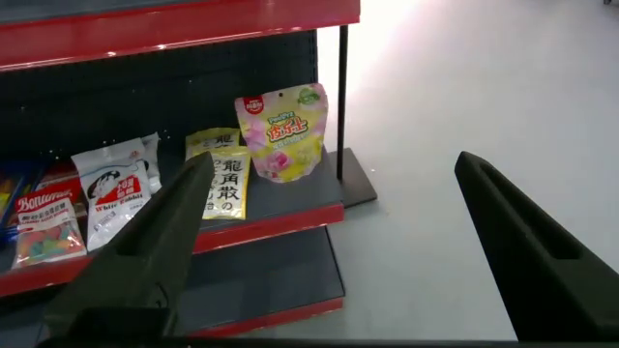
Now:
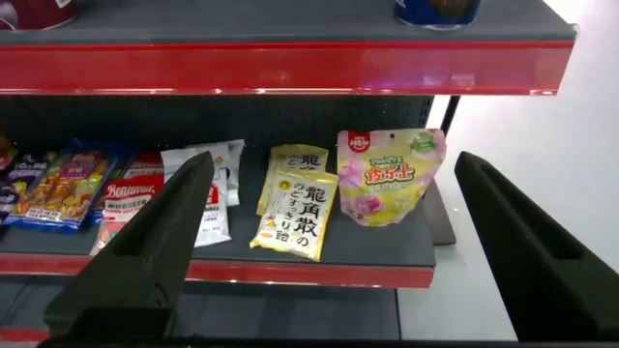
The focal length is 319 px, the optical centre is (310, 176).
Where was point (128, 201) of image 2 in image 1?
[44, 209]
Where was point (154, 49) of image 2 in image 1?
[31, 22]
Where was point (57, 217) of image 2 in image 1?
out of view
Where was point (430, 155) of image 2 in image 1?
[316, 105]
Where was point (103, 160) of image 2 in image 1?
[7, 180]
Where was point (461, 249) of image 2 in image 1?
[383, 203]
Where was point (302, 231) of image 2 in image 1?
[225, 197]
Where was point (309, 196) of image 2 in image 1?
[226, 168]
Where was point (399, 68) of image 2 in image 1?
[240, 14]
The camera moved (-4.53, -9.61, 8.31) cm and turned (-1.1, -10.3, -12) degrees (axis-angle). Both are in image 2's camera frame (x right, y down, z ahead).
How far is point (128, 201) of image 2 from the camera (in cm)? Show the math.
Same point in image 1: (44, 209)
Lens distortion: small
With the camera's turn undone = (44, 209) rotated by (1.1, 10.3, 12) degrees = (129, 155)
Parallax in y = 155 - 201 = -46 px
Pixels from centre = 155 - 176 = -21 px
Depth = (focal length * move down - pixels from centre * move ahead) / parallax = (319 * (-9.61) - (-21) * 8.31) / (-46) = (-3065.59 - (-174.51)) / (-46) = -2891.08 / (-46) = 62.8 cm
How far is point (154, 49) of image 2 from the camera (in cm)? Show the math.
Same point in image 1: (31, 22)
Lens distortion: small
With the camera's turn undone = (31, 22) rotated by (1.1, 10.3, 12) degrees = (150, -11)
Parallax in y = -11 - 49 = -60 px
Pixels from centre = -11 - 176 = -187 px
Depth = (focal length * move down - pixels from centre * move ahead) / parallax = (319 * (-9.61) - (-187) * 8.31) / (-60) = (-3065.59 - (-1553.97)) / (-60) = -1511.62 / (-60) = 25.2 cm
